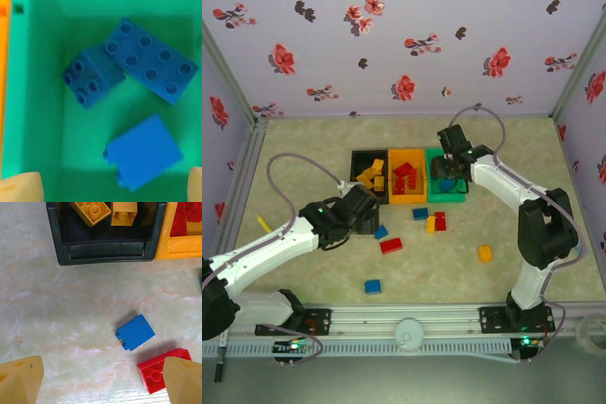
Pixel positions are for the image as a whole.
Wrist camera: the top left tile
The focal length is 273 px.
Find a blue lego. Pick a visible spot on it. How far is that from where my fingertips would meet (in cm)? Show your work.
Where the fingertips would meet: at (114, 182), depth ≈ 9.3 cm
Blue lego: at (144, 151), depth ≈ 16.7 cm
Ahead = object depth - fingertip depth = 16.7 - 9.3 = 7.4 cm
Right of the fingertips ≈ 2.0 cm
Down from the fingertips ≈ 1.0 cm
Straight-line distance = √(ahead² + right² + down²) = √(7.4² + 2.0² + 1.0²) = 7.7 cm
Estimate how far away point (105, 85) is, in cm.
17.3
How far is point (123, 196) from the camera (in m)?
0.195
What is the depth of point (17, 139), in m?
0.130
